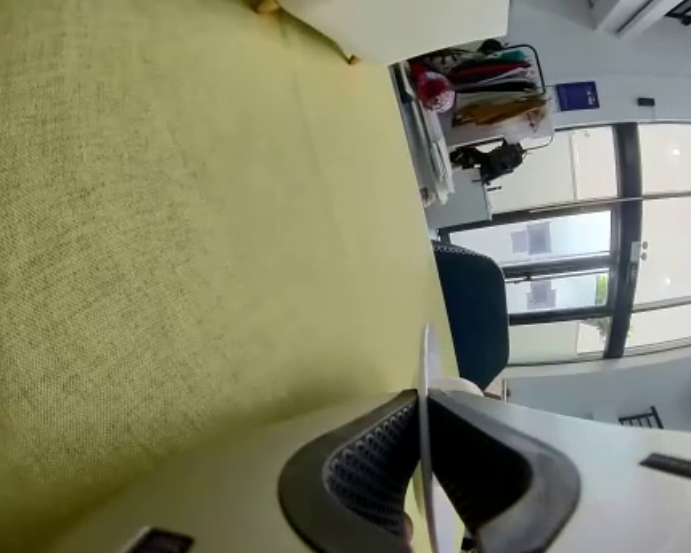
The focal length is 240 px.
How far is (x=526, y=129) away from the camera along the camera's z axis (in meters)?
1.588

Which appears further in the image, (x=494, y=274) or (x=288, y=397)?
(x=494, y=274)

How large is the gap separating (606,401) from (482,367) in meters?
4.710

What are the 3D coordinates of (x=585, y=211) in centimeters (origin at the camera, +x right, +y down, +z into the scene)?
(279.8, -81.2, 192.1)

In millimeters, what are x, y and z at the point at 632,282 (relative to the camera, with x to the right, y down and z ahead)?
(3729, 95, 1789)

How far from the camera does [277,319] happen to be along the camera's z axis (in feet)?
0.367

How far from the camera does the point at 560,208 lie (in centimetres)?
208.3

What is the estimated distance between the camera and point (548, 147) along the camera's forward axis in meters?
1.916

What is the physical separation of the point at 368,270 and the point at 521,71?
8.452ft

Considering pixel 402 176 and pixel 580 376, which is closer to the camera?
pixel 402 176

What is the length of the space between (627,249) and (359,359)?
3814mm

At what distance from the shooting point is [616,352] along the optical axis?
2.198 meters

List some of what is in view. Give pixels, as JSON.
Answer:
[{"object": "plate", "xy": [426, 364]}]

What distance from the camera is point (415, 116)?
1.451 m

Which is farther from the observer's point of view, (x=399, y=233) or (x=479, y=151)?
(x=479, y=151)

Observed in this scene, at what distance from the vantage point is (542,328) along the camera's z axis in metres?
2.797

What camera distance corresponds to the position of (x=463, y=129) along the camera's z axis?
2005 mm

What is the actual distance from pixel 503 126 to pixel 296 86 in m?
2.472
